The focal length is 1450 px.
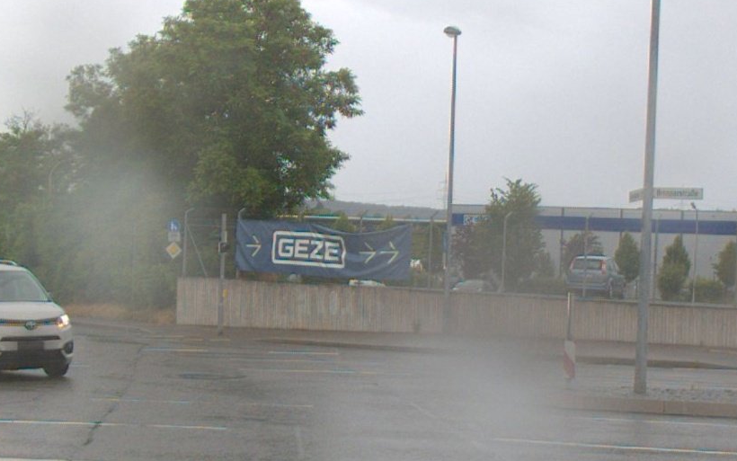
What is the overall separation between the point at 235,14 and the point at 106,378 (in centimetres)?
2784

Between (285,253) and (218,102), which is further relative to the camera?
(218,102)

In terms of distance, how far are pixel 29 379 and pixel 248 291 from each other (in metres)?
22.5

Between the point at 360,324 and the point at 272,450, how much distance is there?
28.5 metres

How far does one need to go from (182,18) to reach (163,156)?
5896 millimetres

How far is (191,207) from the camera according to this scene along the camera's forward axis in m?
53.2

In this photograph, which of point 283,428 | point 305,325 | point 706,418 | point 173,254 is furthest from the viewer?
point 173,254

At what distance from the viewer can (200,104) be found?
49.9m

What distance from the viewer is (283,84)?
49.8 meters

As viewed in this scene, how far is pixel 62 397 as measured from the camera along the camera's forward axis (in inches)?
743

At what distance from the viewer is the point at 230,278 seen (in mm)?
45175

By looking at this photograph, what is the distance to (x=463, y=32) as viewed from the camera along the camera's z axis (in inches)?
1545

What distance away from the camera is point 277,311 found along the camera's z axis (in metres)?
43.9

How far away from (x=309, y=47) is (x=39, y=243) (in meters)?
30.3

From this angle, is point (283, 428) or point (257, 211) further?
point (257, 211)

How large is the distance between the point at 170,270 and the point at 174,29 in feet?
25.7

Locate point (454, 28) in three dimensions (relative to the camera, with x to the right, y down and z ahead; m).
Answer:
(2.28, -5.15, 39.04)

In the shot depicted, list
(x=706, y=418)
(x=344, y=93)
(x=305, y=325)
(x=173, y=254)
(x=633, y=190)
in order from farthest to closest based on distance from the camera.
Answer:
(x=344, y=93), (x=173, y=254), (x=305, y=325), (x=633, y=190), (x=706, y=418)

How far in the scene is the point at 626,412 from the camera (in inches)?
715

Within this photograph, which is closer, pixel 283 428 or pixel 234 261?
pixel 283 428

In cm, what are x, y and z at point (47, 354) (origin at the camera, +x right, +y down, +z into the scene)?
(-512, 188, 2298)

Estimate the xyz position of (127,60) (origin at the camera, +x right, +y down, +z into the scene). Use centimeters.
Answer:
(-883, -593, 5309)

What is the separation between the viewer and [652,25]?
65.6 feet
